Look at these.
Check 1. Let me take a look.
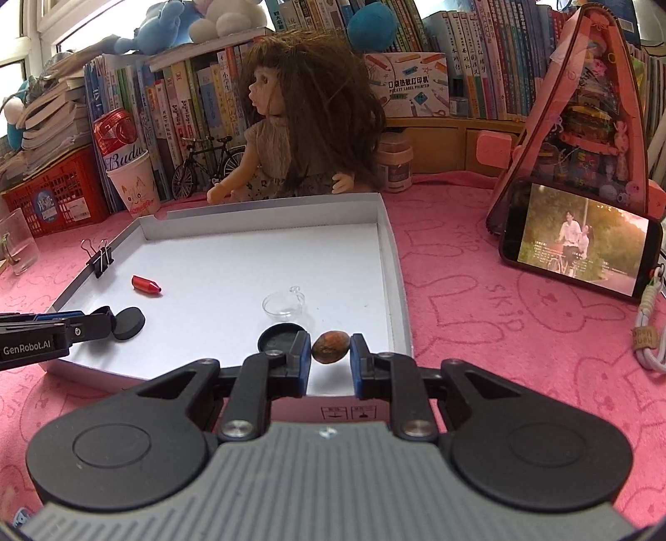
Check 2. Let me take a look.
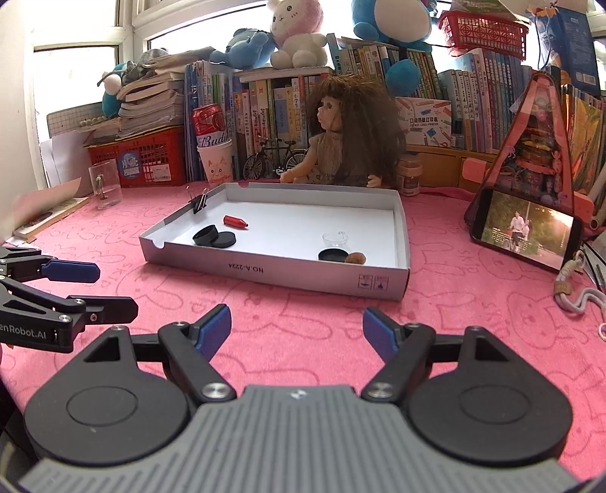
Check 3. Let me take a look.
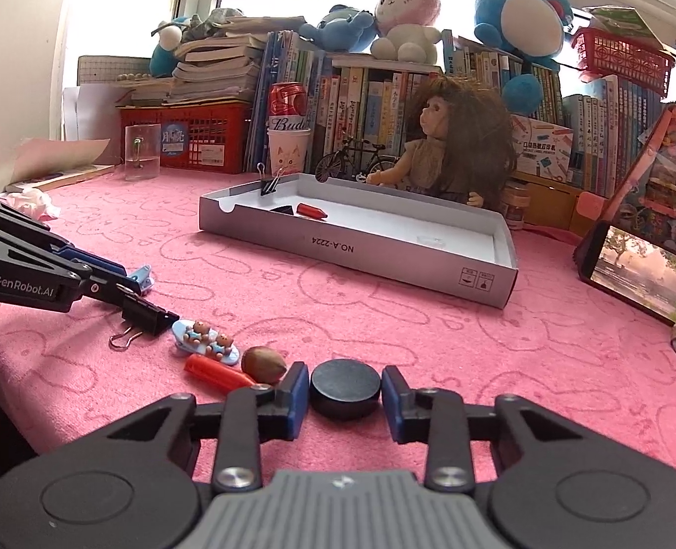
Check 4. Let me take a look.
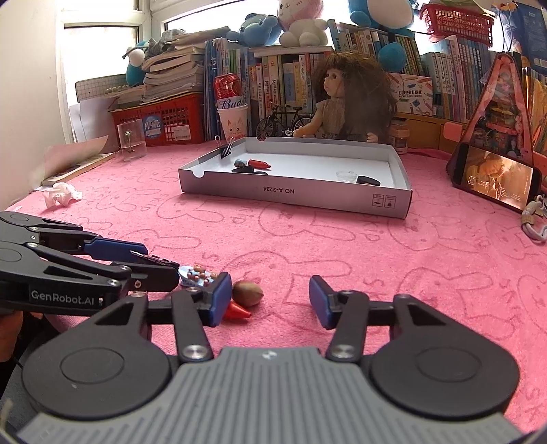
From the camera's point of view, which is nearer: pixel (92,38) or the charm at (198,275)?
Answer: the charm at (198,275)
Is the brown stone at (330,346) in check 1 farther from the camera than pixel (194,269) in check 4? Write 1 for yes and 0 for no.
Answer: 0
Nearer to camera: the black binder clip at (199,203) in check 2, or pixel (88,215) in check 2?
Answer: the black binder clip at (199,203) in check 2
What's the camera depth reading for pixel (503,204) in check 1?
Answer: 25.5 cm
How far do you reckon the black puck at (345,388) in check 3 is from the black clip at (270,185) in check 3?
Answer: 36.8 cm
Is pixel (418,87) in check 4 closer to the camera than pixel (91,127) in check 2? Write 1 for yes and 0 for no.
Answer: 1
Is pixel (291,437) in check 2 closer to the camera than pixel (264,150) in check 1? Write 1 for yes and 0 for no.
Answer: 1
